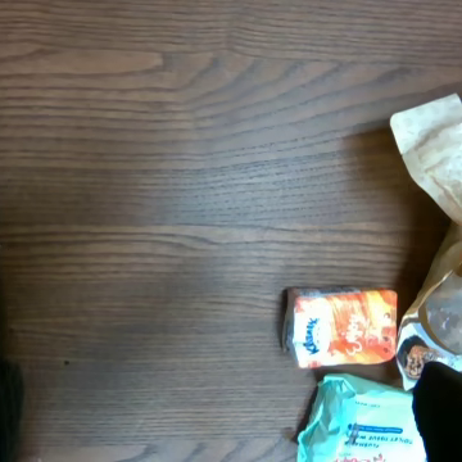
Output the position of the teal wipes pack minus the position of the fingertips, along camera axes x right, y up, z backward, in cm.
(10.4, -10.7, -19.9)
